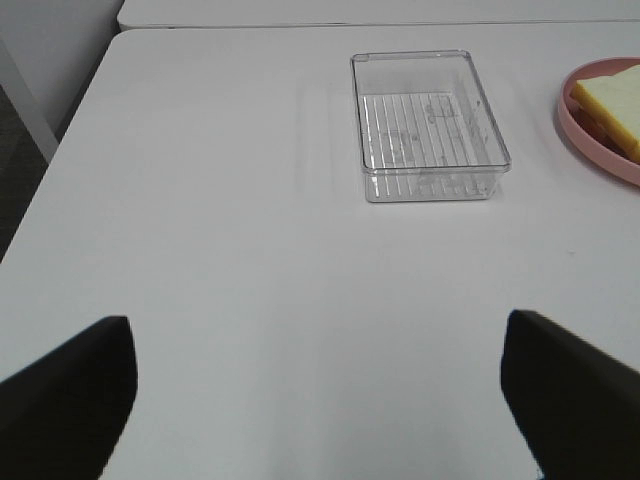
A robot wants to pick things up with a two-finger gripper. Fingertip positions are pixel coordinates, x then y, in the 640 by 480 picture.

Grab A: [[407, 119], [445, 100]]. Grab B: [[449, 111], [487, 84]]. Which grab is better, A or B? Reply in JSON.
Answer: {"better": "B", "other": "misses"}

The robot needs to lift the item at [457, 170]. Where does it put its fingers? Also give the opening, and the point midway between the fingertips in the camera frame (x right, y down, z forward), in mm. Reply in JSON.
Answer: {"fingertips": [[456, 125], [494, 108]], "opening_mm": 54, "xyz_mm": [167, -107, 527]}

